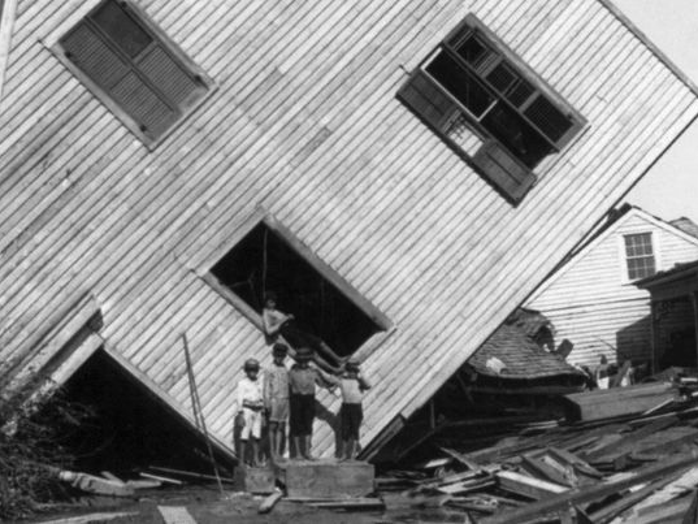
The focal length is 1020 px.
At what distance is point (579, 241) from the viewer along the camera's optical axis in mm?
18532

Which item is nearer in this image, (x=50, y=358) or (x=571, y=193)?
(x=50, y=358)

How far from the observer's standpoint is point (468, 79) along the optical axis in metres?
18.7

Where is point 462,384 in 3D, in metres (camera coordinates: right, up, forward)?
(2.90, -3.13, 26.37)

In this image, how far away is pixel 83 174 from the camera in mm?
16028

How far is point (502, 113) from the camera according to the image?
739 inches

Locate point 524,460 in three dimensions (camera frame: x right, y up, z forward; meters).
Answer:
(2.66, -3.02, 15.64)

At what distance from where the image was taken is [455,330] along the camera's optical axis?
1765cm

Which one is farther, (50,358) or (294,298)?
(294,298)

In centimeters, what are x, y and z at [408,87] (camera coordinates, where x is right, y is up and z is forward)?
(104, 304, 1791)

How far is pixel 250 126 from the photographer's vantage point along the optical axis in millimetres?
16976

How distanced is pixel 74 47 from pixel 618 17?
9.86 m

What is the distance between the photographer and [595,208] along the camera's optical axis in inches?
732

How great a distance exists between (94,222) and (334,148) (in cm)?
420

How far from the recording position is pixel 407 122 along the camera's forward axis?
1788 cm

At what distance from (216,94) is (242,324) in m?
3.82

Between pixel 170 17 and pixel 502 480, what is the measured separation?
9.00 meters

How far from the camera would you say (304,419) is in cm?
1598

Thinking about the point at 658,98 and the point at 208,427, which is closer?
the point at 208,427

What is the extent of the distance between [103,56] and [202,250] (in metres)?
3.50

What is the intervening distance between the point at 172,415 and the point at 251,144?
4.59 m
